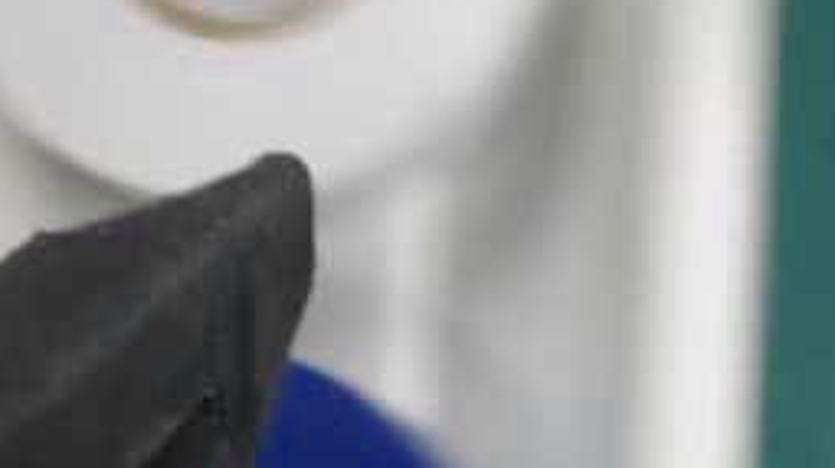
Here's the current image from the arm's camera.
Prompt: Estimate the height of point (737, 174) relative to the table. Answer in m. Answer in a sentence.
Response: It's 0.04 m up.

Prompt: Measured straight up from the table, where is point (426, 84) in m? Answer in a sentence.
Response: It's 0.02 m up.

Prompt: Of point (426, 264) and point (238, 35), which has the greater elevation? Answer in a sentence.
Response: It's point (238, 35).

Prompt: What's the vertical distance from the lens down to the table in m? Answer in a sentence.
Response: It's 0.25 m up.

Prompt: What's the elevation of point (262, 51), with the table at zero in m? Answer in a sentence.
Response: Its height is 0.02 m.

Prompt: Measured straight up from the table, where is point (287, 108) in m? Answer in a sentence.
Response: Its height is 0.02 m.

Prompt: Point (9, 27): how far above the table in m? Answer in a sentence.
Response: Its height is 0.02 m.

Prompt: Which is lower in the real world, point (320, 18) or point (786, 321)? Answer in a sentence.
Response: Point (786, 321) is lower.

